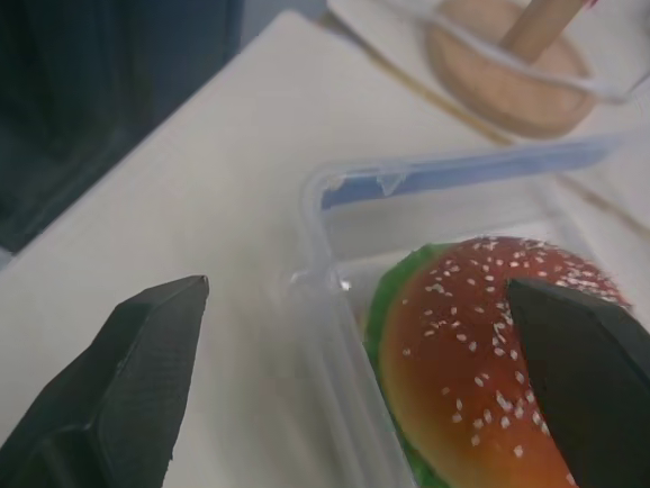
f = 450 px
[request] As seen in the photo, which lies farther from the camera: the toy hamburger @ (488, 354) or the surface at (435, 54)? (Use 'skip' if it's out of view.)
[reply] surface at (435, 54)
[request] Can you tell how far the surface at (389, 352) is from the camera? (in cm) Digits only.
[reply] 14.1
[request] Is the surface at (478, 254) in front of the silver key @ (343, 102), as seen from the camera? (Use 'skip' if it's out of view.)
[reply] skip
